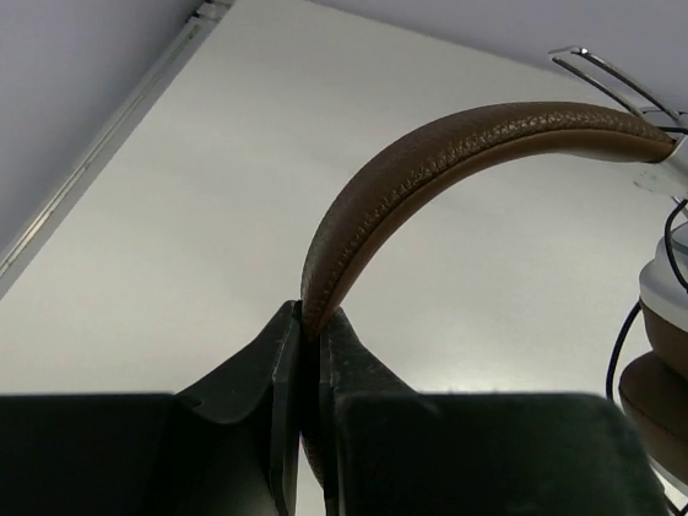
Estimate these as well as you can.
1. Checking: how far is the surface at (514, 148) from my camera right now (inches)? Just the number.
4.7
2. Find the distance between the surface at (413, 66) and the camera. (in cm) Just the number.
53.6
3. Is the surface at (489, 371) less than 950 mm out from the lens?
yep
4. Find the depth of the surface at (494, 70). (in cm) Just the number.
53.7
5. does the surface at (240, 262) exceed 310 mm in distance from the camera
yep
